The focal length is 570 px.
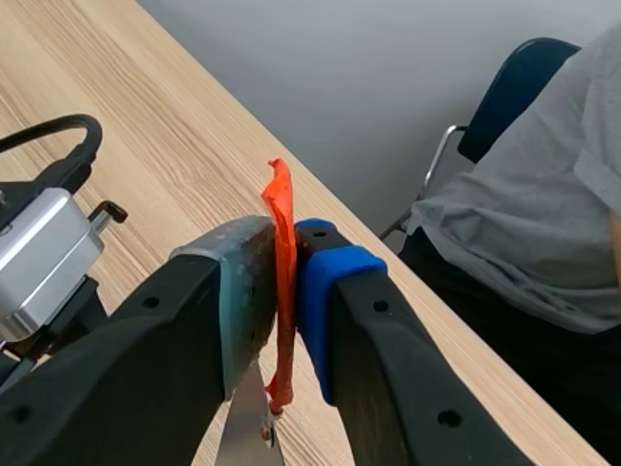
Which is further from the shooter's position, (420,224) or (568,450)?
(420,224)

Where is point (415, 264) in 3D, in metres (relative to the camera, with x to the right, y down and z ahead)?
(0.155, 0.046, 0.825)

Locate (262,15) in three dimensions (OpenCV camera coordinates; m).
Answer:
(-0.074, -0.340, 0.879)

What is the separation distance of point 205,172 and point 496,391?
1.125ft

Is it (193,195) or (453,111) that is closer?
(193,195)

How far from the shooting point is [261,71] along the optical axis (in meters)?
0.951

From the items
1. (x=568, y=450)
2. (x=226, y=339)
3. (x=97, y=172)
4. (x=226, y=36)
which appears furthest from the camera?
(x=226, y=36)

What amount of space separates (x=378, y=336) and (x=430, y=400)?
0.58 inches

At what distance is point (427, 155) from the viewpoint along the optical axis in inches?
42.44

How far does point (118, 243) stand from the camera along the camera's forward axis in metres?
0.486

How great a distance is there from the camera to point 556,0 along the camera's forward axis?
847 mm

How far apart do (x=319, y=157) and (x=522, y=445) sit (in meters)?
0.719

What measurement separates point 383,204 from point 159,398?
1.107m

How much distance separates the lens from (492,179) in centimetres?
78.8

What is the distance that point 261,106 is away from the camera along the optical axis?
100.4cm

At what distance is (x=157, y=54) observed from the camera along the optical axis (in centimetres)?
66.5

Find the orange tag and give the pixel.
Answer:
[281,209]

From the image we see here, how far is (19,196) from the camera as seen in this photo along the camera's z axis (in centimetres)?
20.2
